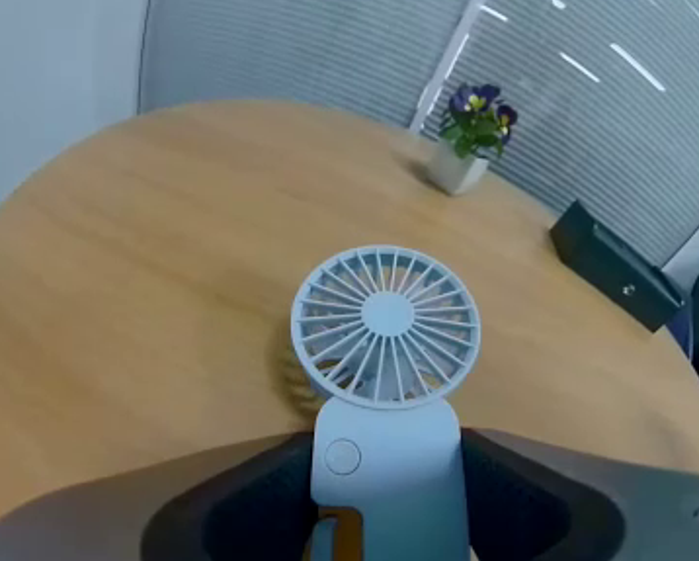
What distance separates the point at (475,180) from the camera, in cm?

about 40.4 cm

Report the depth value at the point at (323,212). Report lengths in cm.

about 25.5 cm

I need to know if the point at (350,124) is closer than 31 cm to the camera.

no

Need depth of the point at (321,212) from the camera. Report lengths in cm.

about 25.4 cm

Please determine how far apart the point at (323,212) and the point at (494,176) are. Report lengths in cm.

about 55.4 cm

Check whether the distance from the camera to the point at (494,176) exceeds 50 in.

no

